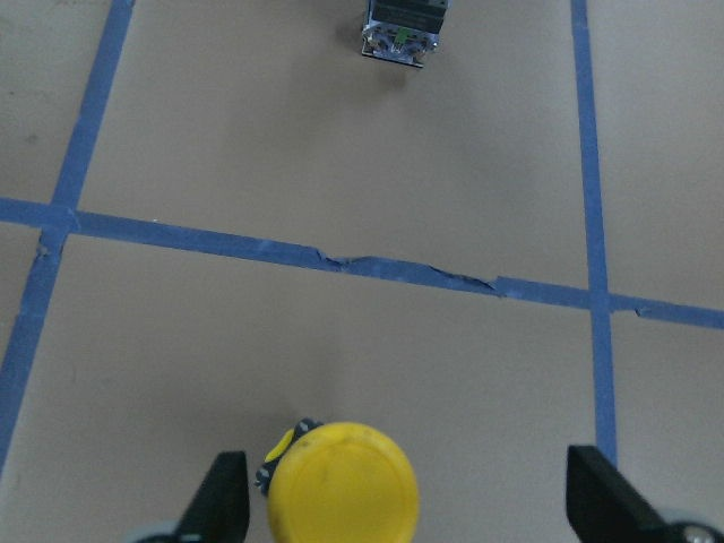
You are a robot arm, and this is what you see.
What's the z-distance of pixel (x=420, y=313) from the camera? Use inches.
around 9.0 inches
What's the z-distance of pixel (x=152, y=350) from the camera? Use inches.
around 8.0 inches
Calculate the distance from pixel (x=505, y=513) to pixel (x=654, y=422). Use inches.
around 3.2 inches
From this vantage point, how far off is pixel (x=654, y=422)? Use inches.
around 9.2 inches
how far away is pixel (x=505, y=513) from the camera in this shot
Use inches.
around 8.3 inches
